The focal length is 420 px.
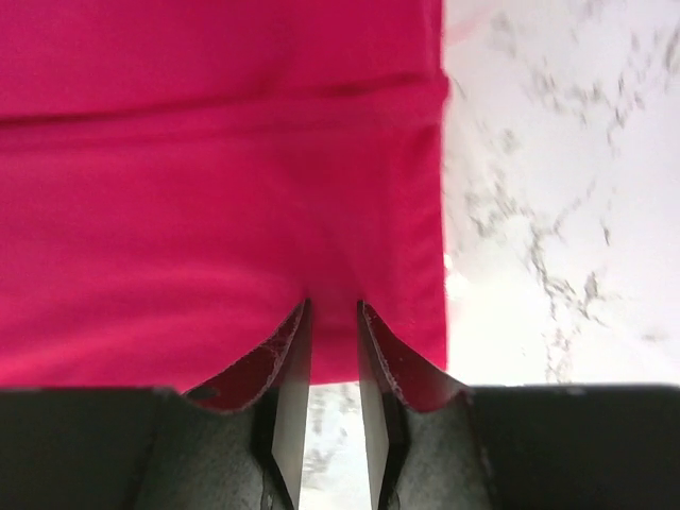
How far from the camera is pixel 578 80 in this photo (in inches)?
5.17

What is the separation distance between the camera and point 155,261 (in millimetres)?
147

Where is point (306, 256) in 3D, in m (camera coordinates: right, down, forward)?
(-0.011, 0.000, 0.148)

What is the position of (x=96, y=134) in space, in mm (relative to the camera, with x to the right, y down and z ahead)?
(-77, -39, 132)

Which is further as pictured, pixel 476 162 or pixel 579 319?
pixel 579 319

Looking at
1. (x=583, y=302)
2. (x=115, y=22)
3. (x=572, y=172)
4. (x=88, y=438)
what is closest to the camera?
(x=88, y=438)

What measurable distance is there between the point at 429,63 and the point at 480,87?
1.8 cm

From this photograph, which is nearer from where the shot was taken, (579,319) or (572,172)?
(572,172)

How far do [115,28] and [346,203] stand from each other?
0.087m

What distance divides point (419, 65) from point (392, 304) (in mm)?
82

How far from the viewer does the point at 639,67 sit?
0.131 meters

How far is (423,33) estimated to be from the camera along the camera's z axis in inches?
4.86

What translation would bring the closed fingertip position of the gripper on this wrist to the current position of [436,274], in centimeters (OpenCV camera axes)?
(3.8, -1.4, 0.5)

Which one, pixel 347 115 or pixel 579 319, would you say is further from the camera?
pixel 579 319

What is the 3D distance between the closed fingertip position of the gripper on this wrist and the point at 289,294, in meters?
0.018

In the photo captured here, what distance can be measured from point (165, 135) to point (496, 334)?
5.60 inches

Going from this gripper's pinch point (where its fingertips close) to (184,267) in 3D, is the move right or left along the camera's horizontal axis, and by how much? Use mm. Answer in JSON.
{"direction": "left", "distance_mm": 53}

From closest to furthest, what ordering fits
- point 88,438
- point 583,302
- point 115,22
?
point 88,438
point 115,22
point 583,302

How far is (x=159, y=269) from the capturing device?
0.148 m

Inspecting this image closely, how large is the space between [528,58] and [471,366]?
11.5 centimetres

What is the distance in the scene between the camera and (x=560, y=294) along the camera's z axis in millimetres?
161

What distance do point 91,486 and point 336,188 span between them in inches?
4.65

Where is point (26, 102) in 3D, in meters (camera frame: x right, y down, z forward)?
(-0.097, -0.048, 0.128)

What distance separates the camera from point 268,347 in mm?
101

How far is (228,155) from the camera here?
13.5cm

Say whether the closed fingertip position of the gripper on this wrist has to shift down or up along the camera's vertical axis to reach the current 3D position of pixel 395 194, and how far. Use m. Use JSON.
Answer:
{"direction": "up", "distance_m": 0.041}

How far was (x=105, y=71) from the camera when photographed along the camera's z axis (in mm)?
126
